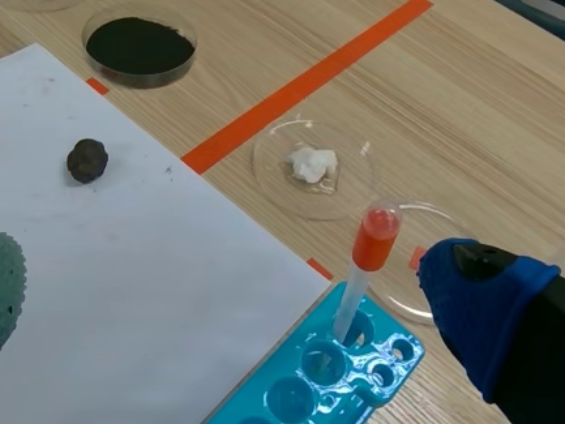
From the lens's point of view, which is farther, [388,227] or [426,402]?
[426,402]

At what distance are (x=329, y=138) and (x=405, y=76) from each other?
10.9 centimetres

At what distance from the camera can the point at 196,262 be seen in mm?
313

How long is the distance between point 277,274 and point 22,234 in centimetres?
15.7

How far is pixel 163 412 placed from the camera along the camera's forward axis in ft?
0.854

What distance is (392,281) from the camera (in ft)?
1.083

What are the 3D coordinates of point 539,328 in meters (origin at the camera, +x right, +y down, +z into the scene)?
(0.042, 0.019, 0.083)

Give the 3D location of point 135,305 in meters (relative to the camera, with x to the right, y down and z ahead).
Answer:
(-0.085, 0.054, 0.291)

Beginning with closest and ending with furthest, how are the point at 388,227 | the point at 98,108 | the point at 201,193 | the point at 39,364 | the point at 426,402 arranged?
the point at 388,227 < the point at 39,364 < the point at 426,402 < the point at 201,193 < the point at 98,108

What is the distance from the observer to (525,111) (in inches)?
17.69

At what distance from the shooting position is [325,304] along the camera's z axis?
0.289 m

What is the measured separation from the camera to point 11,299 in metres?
0.103

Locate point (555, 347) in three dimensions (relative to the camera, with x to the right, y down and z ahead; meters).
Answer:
(0.043, 0.021, 0.080)

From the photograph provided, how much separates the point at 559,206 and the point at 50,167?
370 mm

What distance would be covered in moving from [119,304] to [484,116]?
0.330m

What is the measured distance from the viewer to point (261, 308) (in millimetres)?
304

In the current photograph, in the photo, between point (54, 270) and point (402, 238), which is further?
point (402, 238)

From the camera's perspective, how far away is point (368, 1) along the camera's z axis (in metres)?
0.502

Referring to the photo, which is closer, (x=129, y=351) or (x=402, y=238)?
(x=129, y=351)

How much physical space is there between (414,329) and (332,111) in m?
0.184

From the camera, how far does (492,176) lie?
0.398 meters

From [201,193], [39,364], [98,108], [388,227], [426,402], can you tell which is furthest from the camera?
[98,108]

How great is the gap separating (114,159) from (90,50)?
10.8cm
